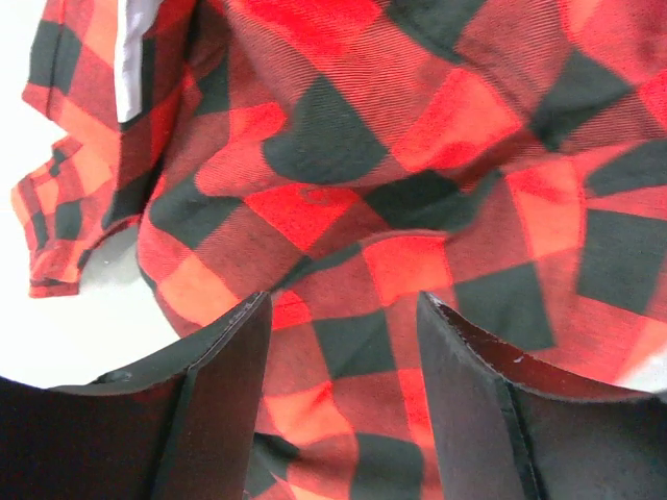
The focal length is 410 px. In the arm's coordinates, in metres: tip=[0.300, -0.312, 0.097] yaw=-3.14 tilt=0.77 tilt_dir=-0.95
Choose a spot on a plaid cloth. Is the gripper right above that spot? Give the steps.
Plaid cloth: at (344, 156)
Going straight down, the gripper lands at: (401, 262)
Error right in the image ~ -0.006 m
Error up in the image ~ 0.051 m
Image right, in the arm's axes = (cos(yaw), sin(yaw)) = (cos(-3.14), sin(-3.14)) = (-1.000, -0.002)
Image up, in the arm's axes = (-sin(yaw), cos(yaw)) = (0.002, -1.000)
Move = error right * image right + error up * image up = -0.006 * (-1.000, -0.002) + 0.051 * (0.002, -1.000) = (0.006, -0.051) m
Target = tip + move = (0.300, -0.312) + (0.006, -0.051) = (0.306, -0.363) m
Length of the move = sqrt(0.006**2 + (-0.051)**2) = 0.051 m
Lined up (within 0.02 m)? 0.051 >= 0.02, so no
